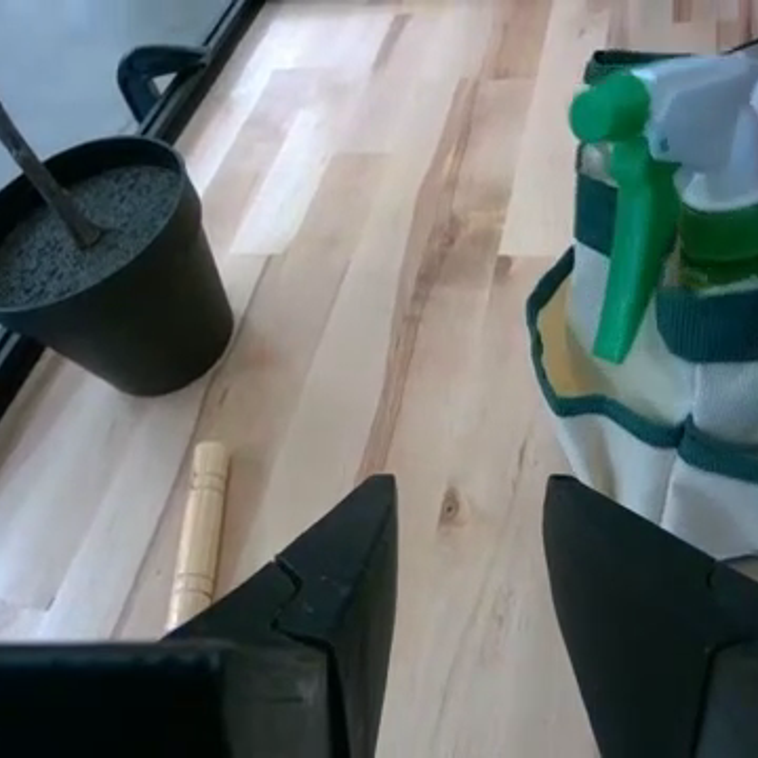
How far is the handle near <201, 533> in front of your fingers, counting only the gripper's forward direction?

6.8 in.

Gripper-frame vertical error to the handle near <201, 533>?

4.5 in down.

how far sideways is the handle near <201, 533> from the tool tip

4.2 in left.

